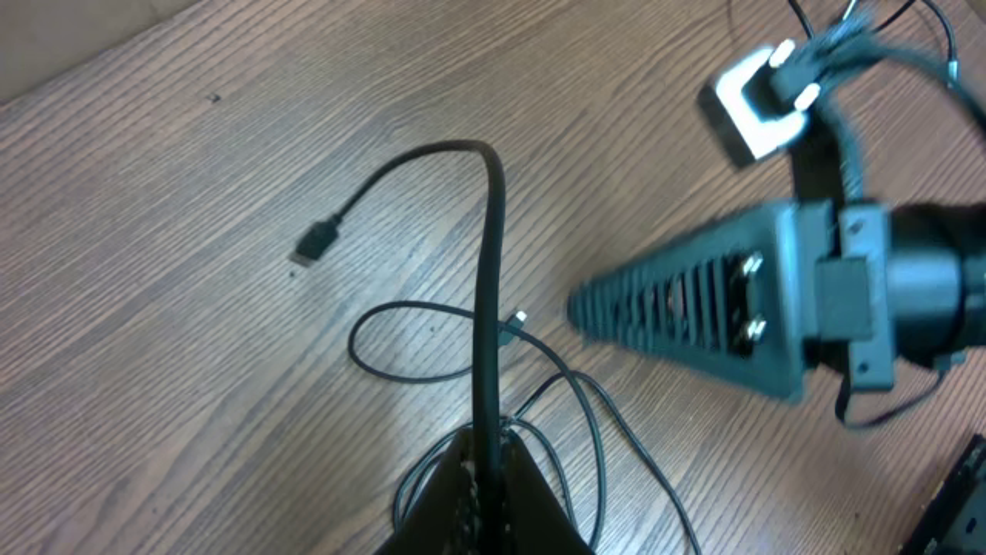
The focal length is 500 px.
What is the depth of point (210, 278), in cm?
35.9
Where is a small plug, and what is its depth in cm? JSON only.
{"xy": [319, 236], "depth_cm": 38.1}
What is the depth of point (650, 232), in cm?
44.7
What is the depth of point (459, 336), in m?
0.393
